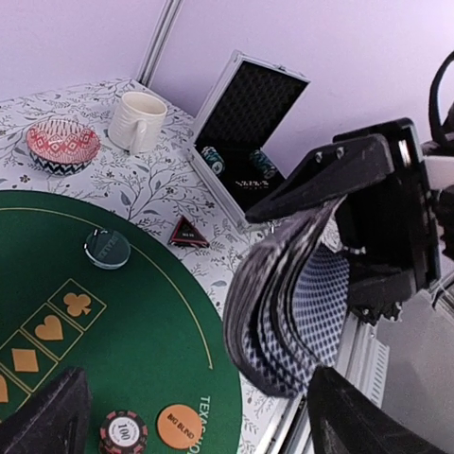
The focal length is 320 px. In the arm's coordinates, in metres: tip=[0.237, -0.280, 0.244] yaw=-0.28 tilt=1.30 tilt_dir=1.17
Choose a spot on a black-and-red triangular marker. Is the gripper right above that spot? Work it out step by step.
Black-and-red triangular marker: at (184, 235)
Going straight down, the gripper lands at: (105, 446)
Offset right in the image: about 0.074 m
Offset up in the image: about 0.305 m
Image right, in the arm's axes = (cos(yaw), sin(yaw)) = (cos(-0.28), sin(-0.28)) = (0.961, -0.276)
Image up, in the arm's axes = (-sin(yaw), cos(yaw)) = (0.276, 0.961)
Move = offset right * image right + offset up * image up = 0.074 * (0.961, -0.276) + 0.305 * (0.276, 0.961) = (0.155, 0.273) m
Goal = tip + move = (0.237, -0.280) + (0.155, 0.273) = (0.392, -0.007) m
Distance to move = sqrt(0.155^2 + 0.273^2) = 0.314 m
Lined up (within 0.02 m)? 0.314 >= 0.02, so no
